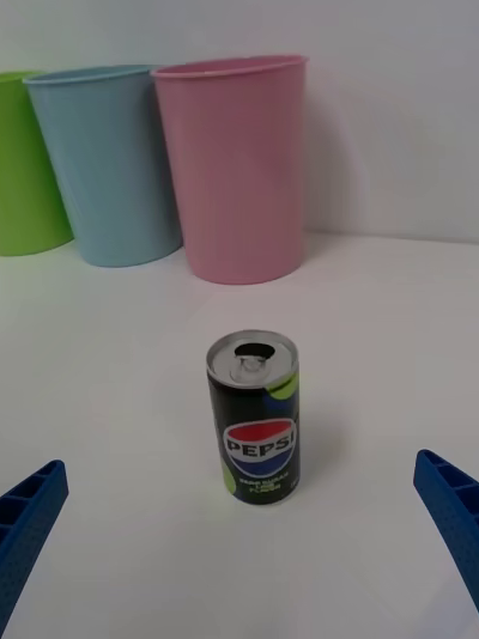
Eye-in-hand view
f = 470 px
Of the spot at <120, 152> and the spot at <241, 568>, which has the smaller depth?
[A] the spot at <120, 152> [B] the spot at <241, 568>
[B]

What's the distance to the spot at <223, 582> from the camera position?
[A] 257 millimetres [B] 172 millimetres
[A]

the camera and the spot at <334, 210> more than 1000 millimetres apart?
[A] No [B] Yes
[A]

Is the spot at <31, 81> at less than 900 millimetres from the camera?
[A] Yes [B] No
[A]

